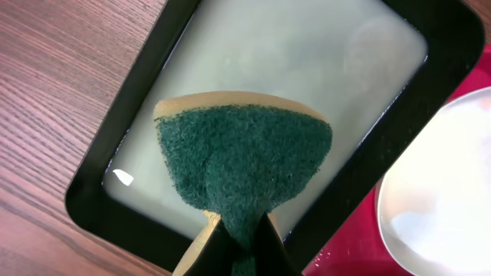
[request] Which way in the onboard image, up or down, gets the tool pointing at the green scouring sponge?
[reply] up
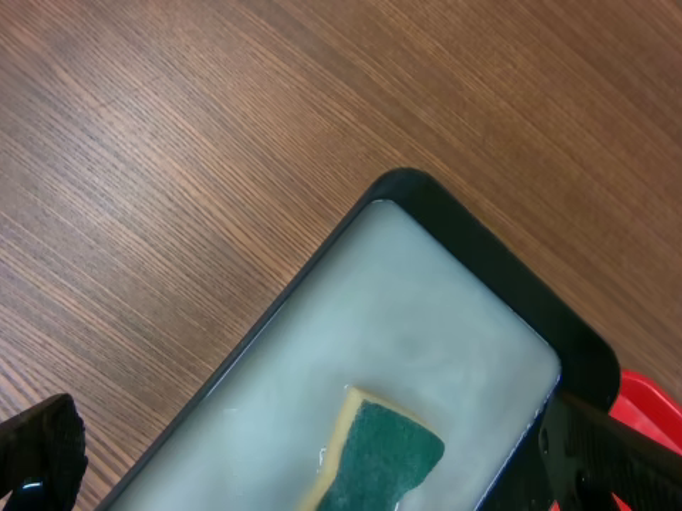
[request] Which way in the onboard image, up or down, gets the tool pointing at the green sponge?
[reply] down
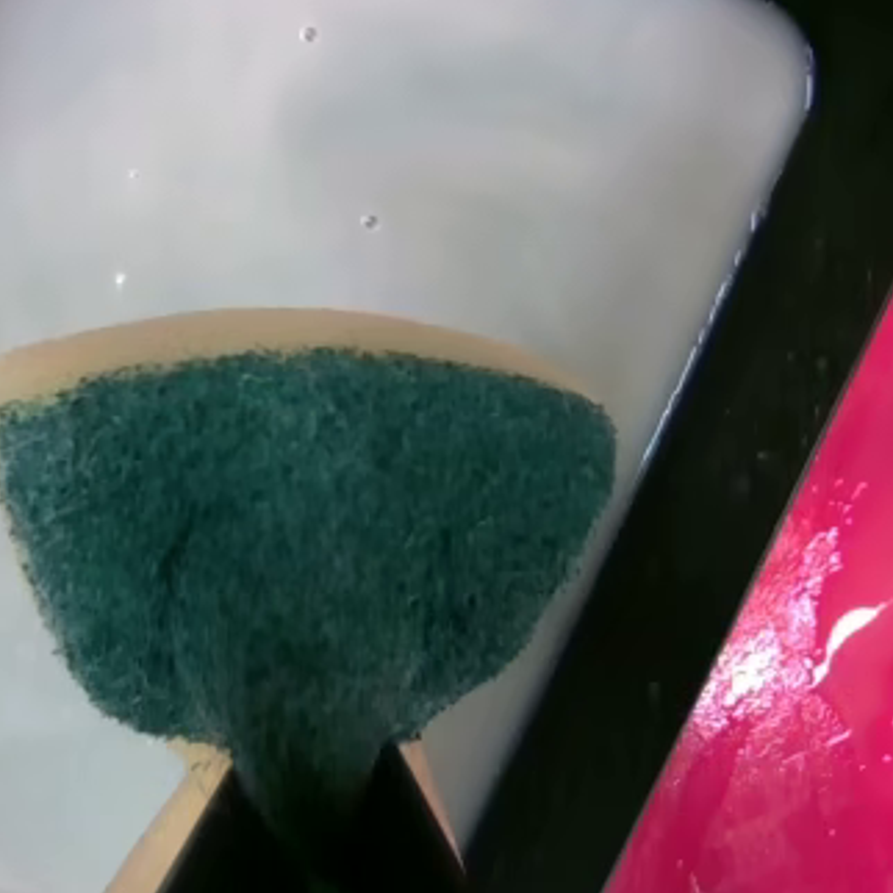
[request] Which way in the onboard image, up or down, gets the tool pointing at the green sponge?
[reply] up
